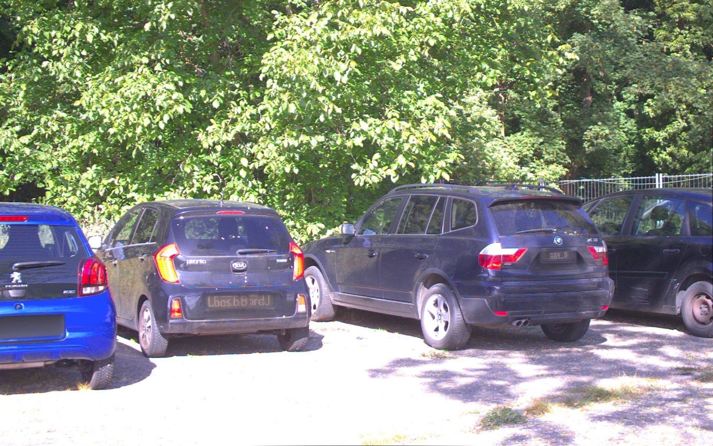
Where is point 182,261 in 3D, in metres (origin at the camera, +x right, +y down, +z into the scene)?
(-1.59, 0.40, 11.79)

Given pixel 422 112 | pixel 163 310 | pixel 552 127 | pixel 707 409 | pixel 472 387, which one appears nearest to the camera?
pixel 707 409

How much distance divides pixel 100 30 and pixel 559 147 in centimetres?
1810

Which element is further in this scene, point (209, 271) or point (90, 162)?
point (90, 162)

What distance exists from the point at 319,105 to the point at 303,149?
122cm

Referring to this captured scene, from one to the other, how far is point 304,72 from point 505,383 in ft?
27.3

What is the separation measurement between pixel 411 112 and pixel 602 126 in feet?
51.9

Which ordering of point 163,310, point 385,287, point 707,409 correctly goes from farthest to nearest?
1. point 385,287
2. point 163,310
3. point 707,409

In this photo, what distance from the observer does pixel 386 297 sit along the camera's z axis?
14.0 metres

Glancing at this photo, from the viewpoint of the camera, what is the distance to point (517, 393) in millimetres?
10459

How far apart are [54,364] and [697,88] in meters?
26.5

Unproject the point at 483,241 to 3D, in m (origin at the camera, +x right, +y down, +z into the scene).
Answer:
(1.27, 0.23, 12.52)

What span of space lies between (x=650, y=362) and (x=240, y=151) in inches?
406

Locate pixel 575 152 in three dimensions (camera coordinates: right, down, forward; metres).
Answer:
(6.64, -1.98, 38.17)

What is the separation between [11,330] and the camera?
31.1 feet

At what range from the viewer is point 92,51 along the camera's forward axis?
68.0ft

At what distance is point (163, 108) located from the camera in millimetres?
19804

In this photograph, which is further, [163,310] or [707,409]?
[163,310]

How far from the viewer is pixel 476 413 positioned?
942 cm

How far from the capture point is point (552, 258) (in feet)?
41.3

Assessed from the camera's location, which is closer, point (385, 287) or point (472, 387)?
point (472, 387)

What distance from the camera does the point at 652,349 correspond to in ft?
43.6

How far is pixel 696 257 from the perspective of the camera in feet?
46.9
